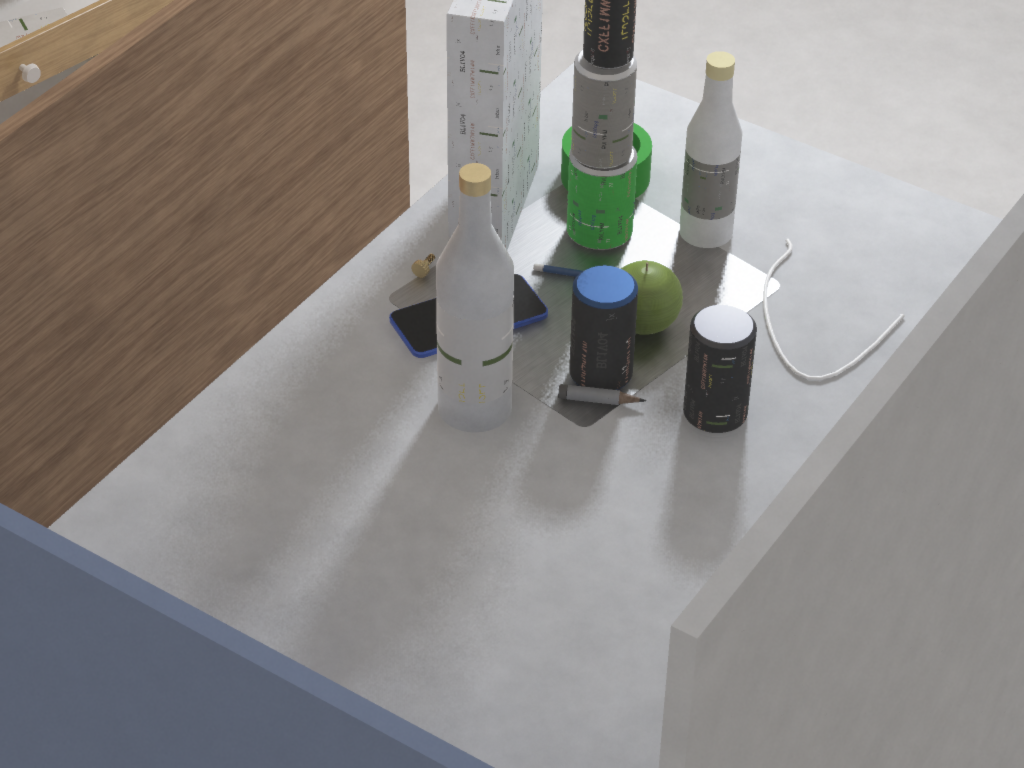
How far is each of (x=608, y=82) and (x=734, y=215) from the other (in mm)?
251

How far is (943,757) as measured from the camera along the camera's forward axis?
2.399 meters

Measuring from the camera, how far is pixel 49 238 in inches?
100.09

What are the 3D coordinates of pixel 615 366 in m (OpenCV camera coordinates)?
(0.106, -0.018, 2.386)

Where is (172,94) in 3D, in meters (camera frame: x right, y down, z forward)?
(-0.383, -0.327, 2.634)

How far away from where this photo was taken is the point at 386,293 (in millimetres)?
2527

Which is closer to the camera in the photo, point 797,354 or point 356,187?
point 797,354

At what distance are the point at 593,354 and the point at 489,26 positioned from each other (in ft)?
1.140

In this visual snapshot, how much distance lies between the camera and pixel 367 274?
2.550 metres

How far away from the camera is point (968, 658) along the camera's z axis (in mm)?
2309

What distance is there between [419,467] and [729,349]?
33.0 cm

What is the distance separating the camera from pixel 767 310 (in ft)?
8.221

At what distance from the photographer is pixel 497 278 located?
7.367 ft

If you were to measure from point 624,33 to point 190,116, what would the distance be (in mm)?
560

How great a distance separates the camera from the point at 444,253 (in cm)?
225.5

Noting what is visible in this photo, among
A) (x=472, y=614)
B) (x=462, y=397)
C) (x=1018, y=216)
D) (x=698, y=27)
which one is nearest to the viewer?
(x=1018, y=216)

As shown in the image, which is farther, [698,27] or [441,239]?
[698,27]
